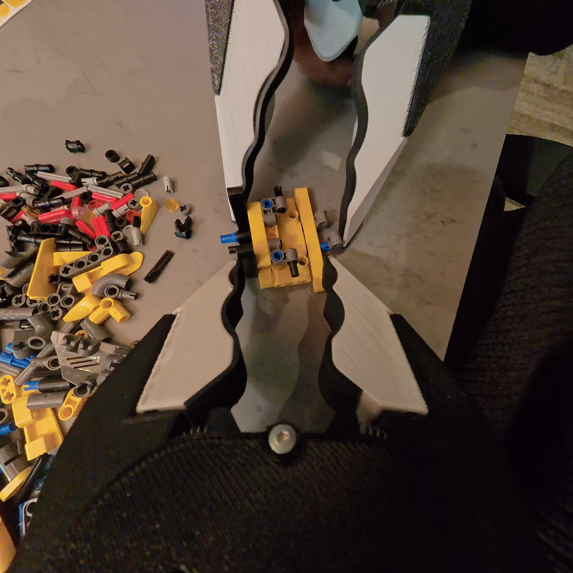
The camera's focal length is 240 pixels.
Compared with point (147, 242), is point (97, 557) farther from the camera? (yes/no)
no
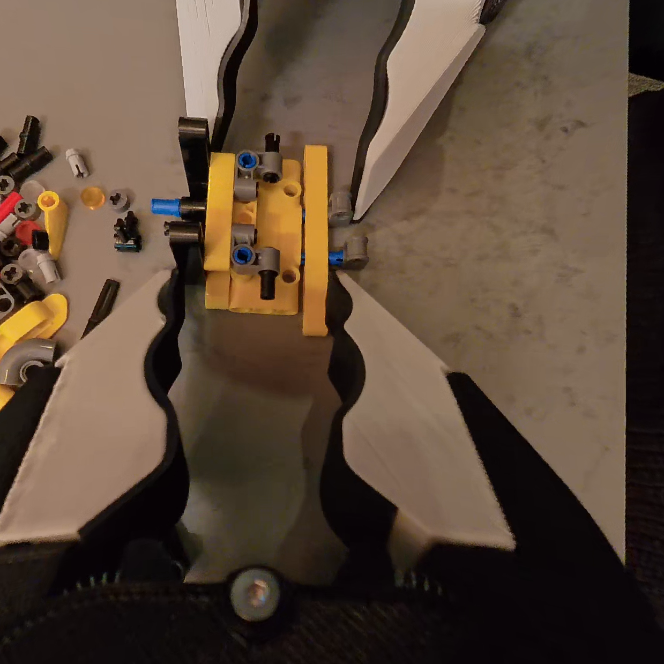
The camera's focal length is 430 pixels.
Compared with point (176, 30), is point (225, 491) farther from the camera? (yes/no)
no
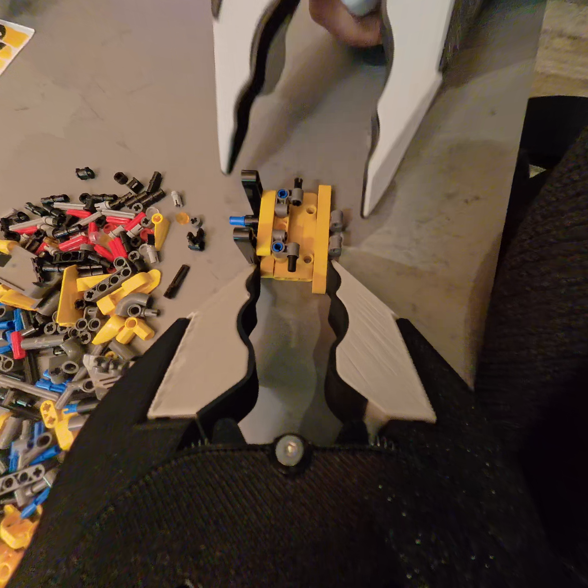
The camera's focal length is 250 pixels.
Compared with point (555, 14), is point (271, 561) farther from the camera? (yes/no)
no
